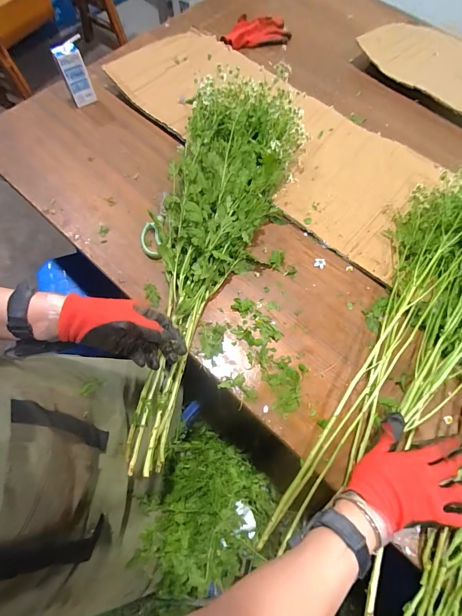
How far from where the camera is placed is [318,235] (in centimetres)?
62.9

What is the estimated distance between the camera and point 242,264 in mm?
598

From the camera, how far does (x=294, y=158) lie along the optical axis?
2.234ft

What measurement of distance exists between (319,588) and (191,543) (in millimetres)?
430

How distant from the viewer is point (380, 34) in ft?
2.928

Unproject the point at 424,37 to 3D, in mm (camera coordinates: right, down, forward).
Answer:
(544, -760, 889)

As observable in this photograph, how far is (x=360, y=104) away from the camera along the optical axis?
79.0 cm

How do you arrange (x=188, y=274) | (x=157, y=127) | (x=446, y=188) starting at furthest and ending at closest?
(x=157, y=127) → (x=446, y=188) → (x=188, y=274)

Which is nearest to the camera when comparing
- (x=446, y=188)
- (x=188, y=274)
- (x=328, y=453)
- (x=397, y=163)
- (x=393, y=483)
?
(x=393, y=483)

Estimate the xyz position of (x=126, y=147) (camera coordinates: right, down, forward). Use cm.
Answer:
(-25.3, -38.8, 76.4)

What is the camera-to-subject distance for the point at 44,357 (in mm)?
574

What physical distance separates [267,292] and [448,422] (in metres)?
0.362

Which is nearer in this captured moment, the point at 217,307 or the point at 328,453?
the point at 328,453

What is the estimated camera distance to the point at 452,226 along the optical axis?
1.822ft

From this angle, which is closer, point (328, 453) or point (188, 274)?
point (328, 453)

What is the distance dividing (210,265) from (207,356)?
0.515 feet

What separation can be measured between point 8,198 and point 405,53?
1.809 meters

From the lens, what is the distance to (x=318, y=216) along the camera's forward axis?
640 millimetres

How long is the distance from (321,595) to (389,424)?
0.749ft

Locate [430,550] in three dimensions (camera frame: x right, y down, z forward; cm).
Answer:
(27.4, 33.4, 43.4)

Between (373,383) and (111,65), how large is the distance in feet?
3.120

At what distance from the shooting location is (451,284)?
21.64 inches

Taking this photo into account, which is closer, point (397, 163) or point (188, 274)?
point (188, 274)
